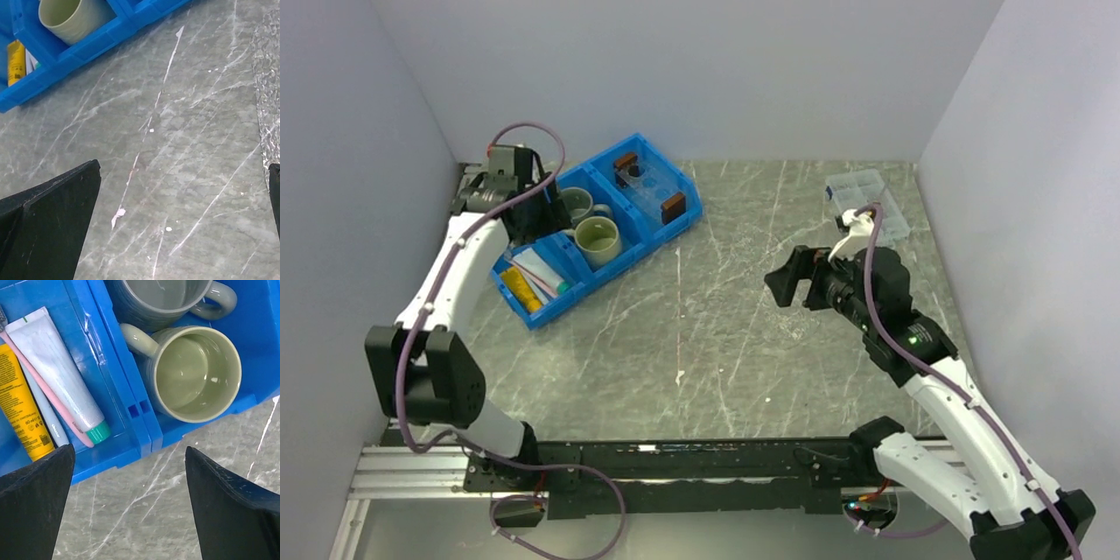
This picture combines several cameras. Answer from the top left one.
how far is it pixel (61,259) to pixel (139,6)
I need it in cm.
approx. 40.7 centimeters
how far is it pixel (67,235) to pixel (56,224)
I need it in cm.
approx. 1.2 centimeters
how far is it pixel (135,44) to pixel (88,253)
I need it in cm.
approx. 33.5 centimeters
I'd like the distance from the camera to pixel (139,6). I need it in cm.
approx. 44.1 centimeters
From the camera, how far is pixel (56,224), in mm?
approx. 112 millimeters
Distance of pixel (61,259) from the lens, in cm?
approx. 11.7 centimeters
